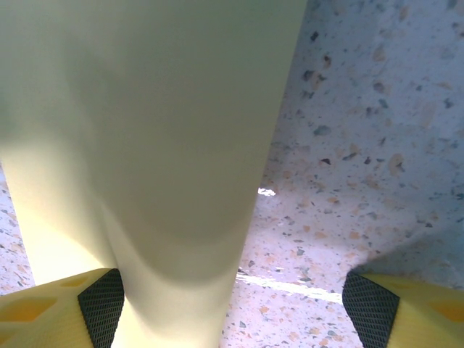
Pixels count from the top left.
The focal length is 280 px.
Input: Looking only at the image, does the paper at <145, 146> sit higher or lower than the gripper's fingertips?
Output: higher
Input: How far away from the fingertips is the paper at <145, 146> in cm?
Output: 5.2 centimeters
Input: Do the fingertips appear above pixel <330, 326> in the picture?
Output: yes
